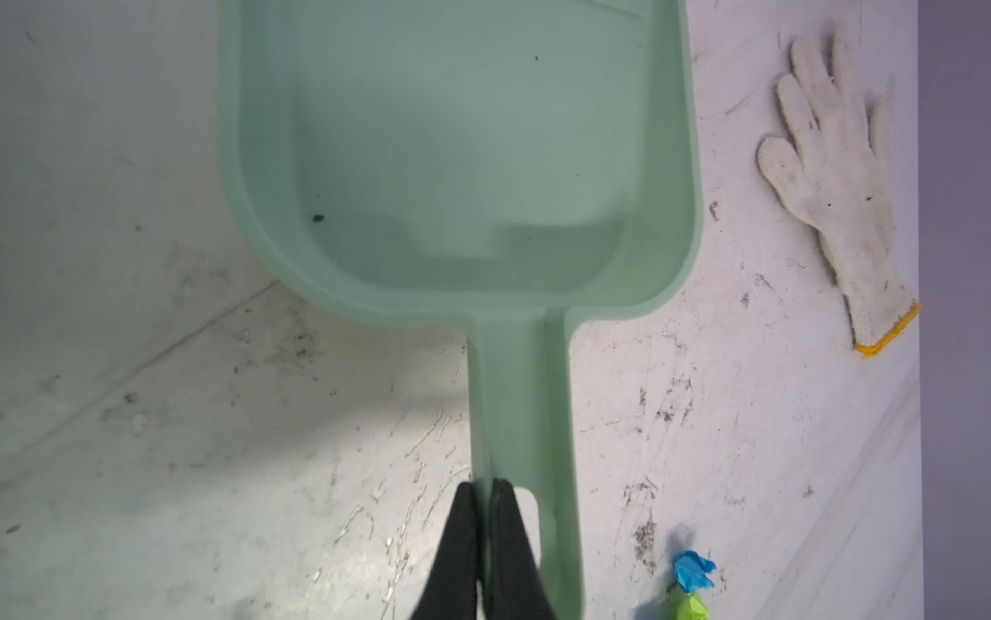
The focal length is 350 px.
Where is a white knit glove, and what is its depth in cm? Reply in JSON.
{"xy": [831, 179], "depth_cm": 23.4}
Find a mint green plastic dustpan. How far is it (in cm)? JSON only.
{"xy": [459, 164], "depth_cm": 12.2}
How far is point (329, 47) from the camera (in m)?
0.109
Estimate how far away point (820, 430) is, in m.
0.247
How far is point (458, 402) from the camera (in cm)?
13.6
